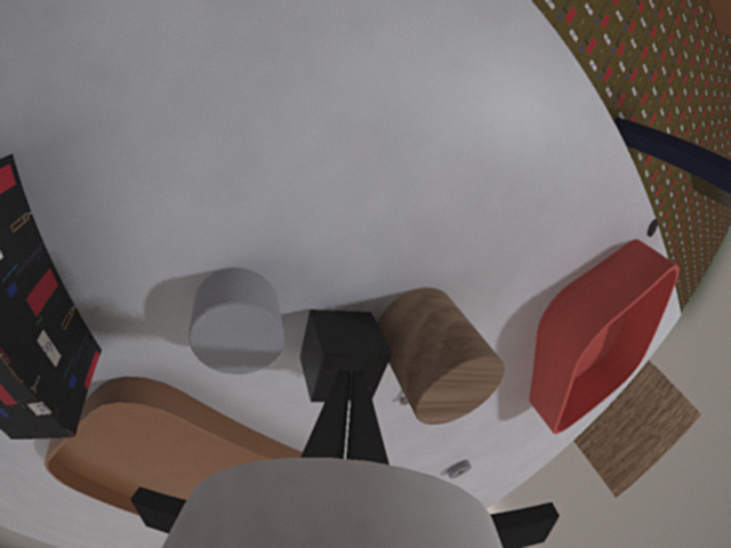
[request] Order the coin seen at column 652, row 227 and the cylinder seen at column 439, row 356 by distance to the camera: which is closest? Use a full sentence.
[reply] From the camera's viewpoint, the closer of the coin seen at column 652, row 227 and the cylinder seen at column 439, row 356 is the cylinder.
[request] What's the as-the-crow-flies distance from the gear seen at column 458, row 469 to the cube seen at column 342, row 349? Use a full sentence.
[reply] The Euclidean distance from the gear seen at column 458, row 469 to the cube seen at column 342, row 349 measures 12.5 inches.
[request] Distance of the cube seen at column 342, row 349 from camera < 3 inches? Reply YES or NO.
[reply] NO.
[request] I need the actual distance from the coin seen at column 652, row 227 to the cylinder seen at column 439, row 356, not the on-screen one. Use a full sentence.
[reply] Going straight from the coin seen at column 652, row 227 to the cylinder seen at column 439, row 356 covers 10.9 inches.
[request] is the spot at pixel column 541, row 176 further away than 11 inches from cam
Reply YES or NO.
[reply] NO.
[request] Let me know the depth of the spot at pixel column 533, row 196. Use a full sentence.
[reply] The distance between the camera and the spot at pixel column 533, row 196 comes out to 7.0 inches.
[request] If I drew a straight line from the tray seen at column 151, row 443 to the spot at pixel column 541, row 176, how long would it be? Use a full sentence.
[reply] The real-world distance between the tray seen at column 151, row 443 and the spot at pixel column 541, row 176 is approximately 12.2 inches.
